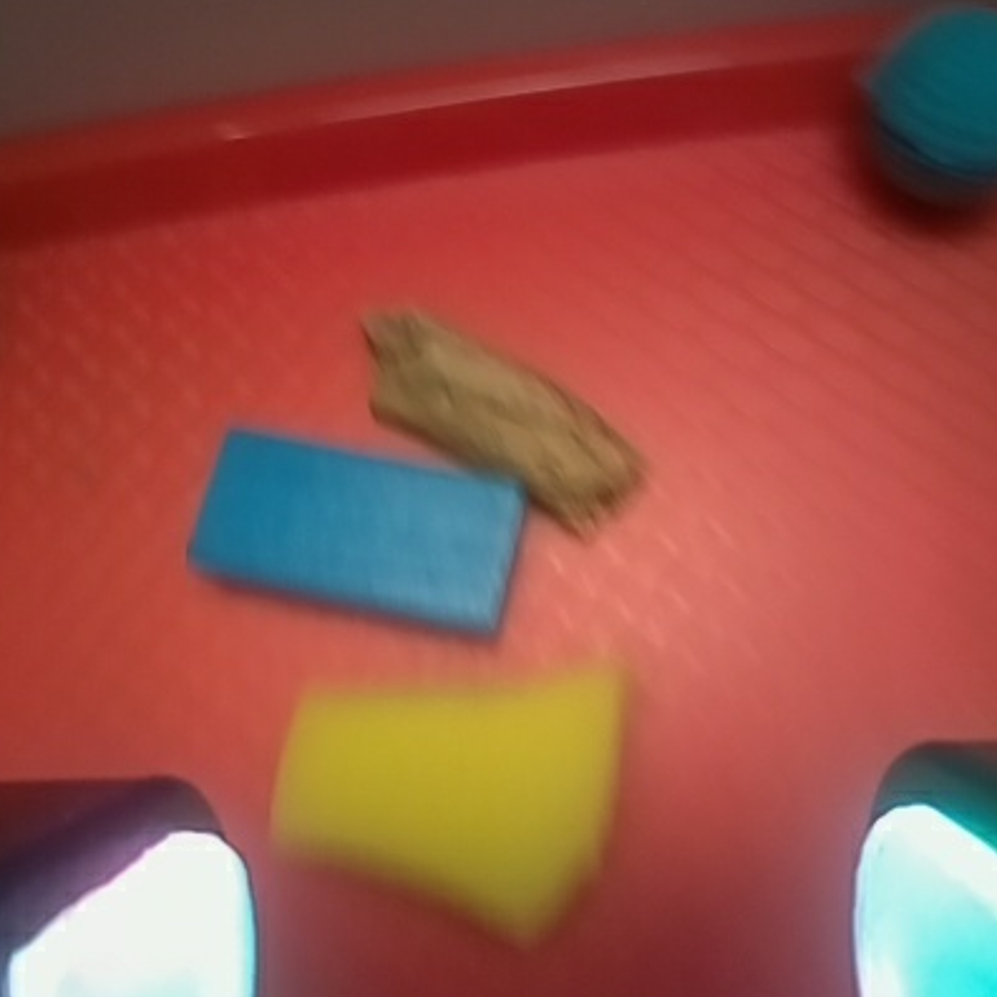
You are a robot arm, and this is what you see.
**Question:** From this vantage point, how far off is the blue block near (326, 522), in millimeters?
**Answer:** 159

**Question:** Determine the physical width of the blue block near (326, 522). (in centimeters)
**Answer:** 2.9

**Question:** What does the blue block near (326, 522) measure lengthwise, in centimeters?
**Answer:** 6.1

